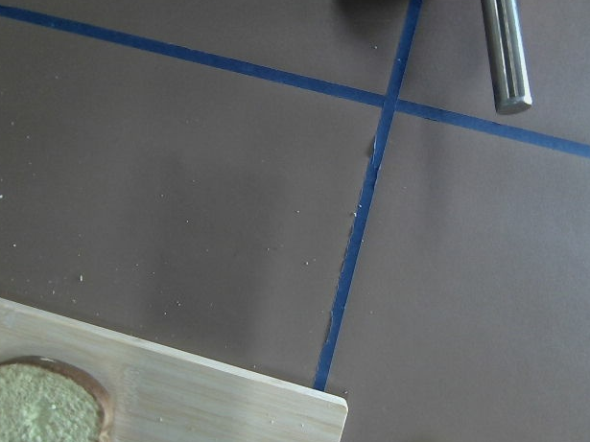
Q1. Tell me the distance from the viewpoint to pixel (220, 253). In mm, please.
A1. 367

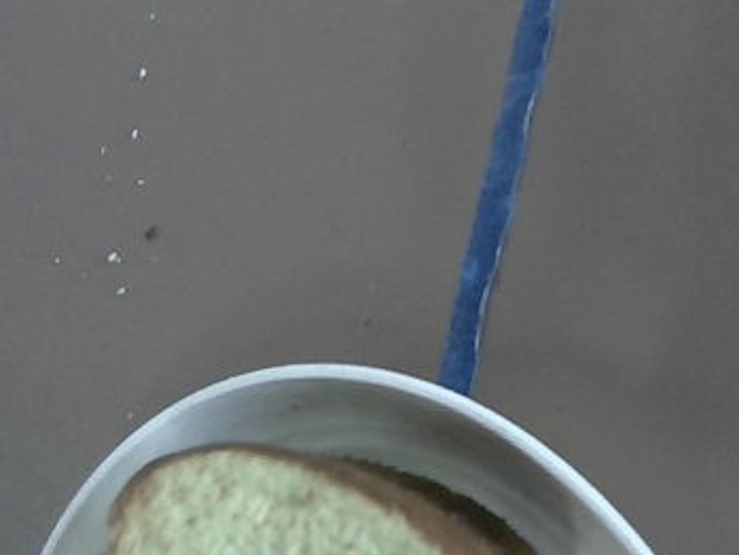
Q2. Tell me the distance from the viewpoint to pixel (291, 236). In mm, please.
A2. 266

